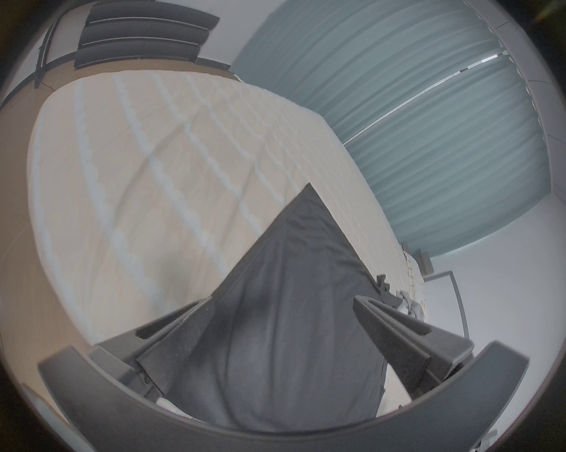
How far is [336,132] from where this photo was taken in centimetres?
126.9

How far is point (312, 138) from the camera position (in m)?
0.58

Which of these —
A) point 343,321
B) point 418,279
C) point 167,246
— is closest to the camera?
point 167,246

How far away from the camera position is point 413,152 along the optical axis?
1025mm

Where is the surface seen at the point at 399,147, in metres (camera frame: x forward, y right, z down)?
(1.068, 1.068, -0.713)

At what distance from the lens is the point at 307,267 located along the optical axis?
246mm

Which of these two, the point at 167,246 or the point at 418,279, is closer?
the point at 167,246

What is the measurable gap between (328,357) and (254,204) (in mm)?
278

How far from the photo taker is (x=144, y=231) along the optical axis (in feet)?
0.39

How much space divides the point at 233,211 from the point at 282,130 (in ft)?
1.14

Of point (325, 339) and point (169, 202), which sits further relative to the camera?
point (325, 339)

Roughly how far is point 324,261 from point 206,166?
0.844 feet

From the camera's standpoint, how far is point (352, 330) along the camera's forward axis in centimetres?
26.4

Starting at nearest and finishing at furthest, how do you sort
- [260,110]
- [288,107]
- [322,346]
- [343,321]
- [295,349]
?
[295,349] < [322,346] < [343,321] < [260,110] < [288,107]

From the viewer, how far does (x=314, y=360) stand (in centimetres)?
18.1

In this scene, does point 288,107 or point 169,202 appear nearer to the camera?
point 169,202

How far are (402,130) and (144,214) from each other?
1.70 metres

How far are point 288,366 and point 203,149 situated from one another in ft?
1.07

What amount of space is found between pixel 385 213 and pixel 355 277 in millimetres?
1455

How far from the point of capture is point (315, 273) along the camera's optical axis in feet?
0.83

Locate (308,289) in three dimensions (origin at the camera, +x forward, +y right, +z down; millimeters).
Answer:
(228, 43, 99)

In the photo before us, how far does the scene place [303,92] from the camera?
1.19 metres

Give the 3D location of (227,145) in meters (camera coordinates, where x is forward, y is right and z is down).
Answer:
(0.238, -0.094, -0.141)
